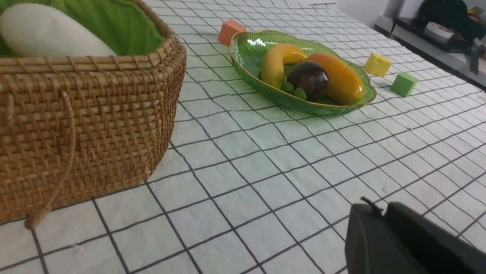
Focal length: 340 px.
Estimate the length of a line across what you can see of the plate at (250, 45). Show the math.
True span ~ 23.9 cm
Edges: (230, 54), (375, 97)
Span in the image = sqrt((375 - 230)**2 + (97 - 54)**2) = 151 px
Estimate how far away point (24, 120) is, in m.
0.216
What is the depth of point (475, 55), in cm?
113.9
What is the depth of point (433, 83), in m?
0.784
